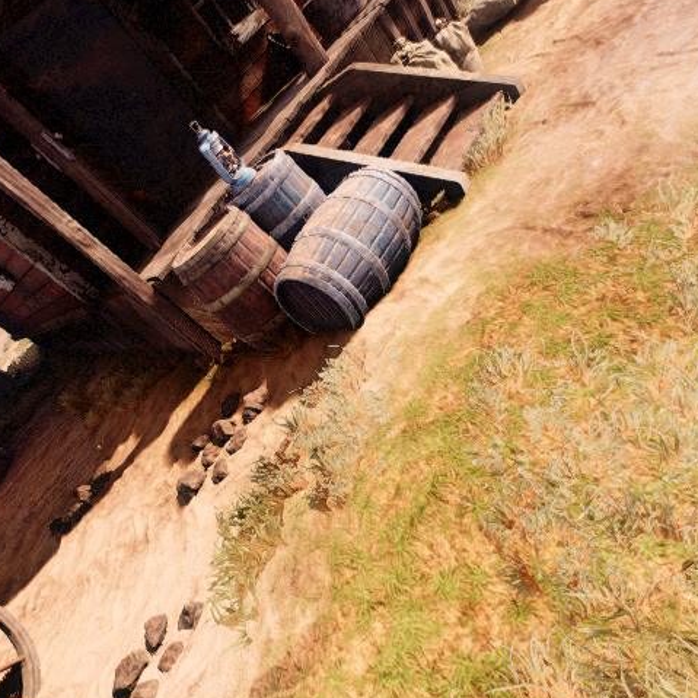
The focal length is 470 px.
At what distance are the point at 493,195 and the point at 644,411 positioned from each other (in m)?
2.05

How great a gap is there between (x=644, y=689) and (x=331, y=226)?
2.54 meters

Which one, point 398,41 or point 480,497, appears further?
point 398,41

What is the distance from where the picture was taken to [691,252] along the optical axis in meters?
1.93

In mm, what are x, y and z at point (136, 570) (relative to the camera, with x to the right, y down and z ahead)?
(-1325, 1381, 2737)

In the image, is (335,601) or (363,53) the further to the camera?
(363,53)

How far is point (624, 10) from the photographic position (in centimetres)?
387

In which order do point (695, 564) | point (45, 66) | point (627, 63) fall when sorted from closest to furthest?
point (695, 564), point (627, 63), point (45, 66)

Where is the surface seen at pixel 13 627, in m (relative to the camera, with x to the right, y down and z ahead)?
(-2.03, 1.69, 2.60)

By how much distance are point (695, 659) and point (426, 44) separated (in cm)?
514

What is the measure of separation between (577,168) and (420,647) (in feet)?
8.44

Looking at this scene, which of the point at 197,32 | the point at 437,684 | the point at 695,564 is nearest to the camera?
the point at 695,564

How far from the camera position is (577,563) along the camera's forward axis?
1.33 m

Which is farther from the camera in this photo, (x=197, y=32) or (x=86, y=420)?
(x=197, y=32)

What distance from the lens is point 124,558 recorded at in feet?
9.65

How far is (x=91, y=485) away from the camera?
3869 millimetres

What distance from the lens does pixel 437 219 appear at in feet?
11.3

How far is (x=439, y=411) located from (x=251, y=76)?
625 centimetres

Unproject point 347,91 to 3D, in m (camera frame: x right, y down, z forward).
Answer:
(-0.03, -2.39, 4.60)

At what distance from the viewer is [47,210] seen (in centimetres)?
328

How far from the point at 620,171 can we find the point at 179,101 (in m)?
11.9

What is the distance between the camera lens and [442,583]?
58.6 inches

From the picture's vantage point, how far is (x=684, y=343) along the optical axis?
168 centimetres
